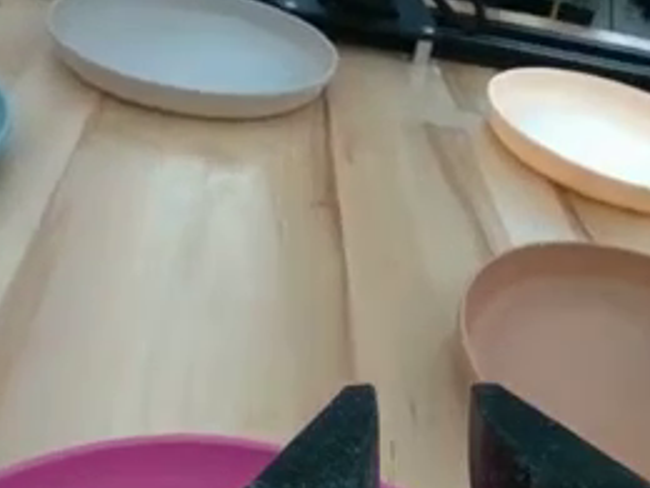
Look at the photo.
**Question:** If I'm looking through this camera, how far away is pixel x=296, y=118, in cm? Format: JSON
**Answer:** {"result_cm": 50.4}

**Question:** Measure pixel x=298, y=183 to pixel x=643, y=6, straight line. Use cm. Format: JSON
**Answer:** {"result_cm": 394.9}

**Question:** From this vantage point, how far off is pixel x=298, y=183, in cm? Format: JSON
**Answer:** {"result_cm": 43.5}

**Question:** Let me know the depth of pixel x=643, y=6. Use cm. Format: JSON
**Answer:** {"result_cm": 389.1}

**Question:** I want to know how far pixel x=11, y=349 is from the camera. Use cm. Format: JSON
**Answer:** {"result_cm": 29.3}

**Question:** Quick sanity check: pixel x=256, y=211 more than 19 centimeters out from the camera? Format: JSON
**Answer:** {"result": true}

